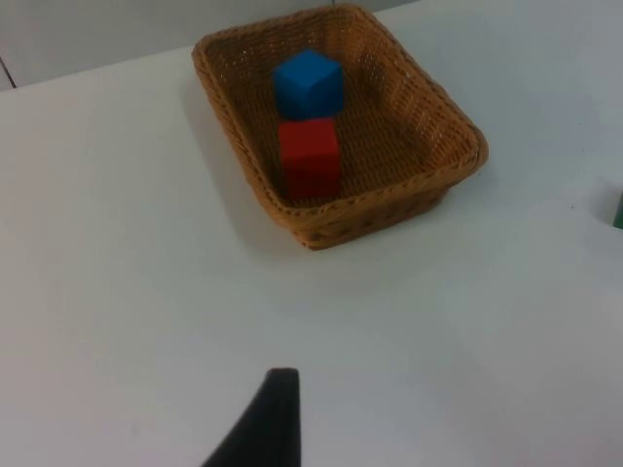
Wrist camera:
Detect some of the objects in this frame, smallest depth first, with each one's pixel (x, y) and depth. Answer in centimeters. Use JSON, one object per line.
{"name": "red cube", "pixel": [310, 148], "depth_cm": 50.9}
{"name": "blue cube", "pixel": [310, 85], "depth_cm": 56.8}
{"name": "brown wicker basket", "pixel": [404, 142], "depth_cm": 58.3}

